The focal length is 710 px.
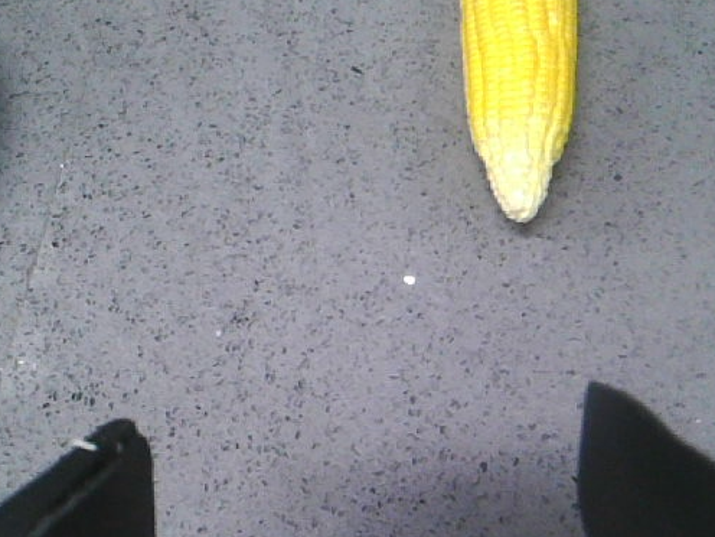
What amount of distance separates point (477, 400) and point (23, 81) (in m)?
0.248

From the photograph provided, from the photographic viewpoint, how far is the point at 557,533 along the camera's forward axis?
0.778 ft

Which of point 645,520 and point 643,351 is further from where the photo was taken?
point 643,351

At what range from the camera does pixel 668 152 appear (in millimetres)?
312

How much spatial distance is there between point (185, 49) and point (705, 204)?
9.58 inches

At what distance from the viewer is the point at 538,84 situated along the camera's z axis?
278 mm

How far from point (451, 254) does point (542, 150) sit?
0.175ft

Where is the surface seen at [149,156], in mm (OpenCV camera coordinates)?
(-90, -48, 309)

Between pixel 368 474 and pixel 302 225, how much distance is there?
10.4cm

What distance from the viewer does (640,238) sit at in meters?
0.291

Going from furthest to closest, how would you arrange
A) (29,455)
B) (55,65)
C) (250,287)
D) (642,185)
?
(55,65) > (642,185) > (250,287) > (29,455)

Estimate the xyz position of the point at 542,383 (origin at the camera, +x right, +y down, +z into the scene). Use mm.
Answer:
(68, 42, 262)

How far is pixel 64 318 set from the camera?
0.273 meters

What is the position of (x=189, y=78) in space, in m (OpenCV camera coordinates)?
(-0.078, -0.088, 0.330)

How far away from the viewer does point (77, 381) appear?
0.261 m

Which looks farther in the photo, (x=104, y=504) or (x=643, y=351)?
(x=643, y=351)

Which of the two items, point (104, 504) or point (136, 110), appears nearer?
point (104, 504)

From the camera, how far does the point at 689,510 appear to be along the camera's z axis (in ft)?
0.275

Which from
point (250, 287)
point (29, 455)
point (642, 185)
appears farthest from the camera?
point (642, 185)

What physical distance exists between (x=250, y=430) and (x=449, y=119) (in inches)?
6.41

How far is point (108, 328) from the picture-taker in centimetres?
27.1

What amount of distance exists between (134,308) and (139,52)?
0.134m

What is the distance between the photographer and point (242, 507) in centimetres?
24.1
